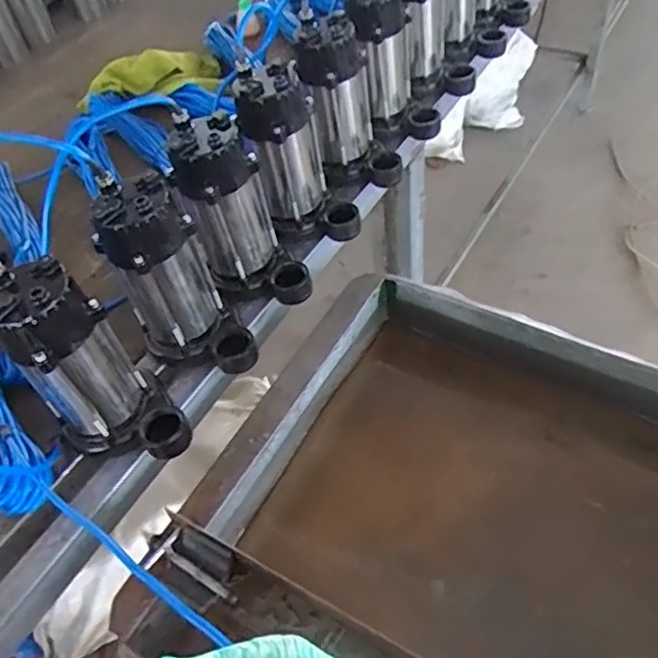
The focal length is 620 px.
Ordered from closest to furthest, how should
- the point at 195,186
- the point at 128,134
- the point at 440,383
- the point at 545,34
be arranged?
the point at 195,186, the point at 440,383, the point at 128,134, the point at 545,34

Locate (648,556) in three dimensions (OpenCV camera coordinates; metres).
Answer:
(0.370, 0.264, 0.723)

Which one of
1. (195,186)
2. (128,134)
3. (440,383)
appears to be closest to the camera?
(195,186)

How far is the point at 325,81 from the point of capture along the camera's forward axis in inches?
35.11

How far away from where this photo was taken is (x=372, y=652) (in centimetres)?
57.8

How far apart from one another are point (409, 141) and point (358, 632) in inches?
32.25

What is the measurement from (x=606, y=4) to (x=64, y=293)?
7.753 feet

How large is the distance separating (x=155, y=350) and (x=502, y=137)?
2.08 meters

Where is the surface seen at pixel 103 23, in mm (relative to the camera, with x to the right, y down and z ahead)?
(-518, -703, 1433)

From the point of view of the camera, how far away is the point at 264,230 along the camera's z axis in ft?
2.83

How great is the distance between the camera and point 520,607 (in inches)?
29.40

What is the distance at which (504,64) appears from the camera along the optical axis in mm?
2414

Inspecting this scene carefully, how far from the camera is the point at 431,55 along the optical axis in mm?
1145

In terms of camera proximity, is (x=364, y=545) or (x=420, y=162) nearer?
(x=364, y=545)

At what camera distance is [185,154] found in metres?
0.73

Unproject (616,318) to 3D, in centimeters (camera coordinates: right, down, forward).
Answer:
(87.7, -3.3, 189.9)

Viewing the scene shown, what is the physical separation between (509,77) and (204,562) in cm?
234.8

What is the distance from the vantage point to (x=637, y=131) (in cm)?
242.1

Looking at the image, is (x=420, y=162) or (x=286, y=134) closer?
(x=286, y=134)

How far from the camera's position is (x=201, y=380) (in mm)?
809

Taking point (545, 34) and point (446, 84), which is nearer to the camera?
point (446, 84)

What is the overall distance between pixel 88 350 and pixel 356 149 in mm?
561

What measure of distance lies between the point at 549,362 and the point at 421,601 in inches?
16.14
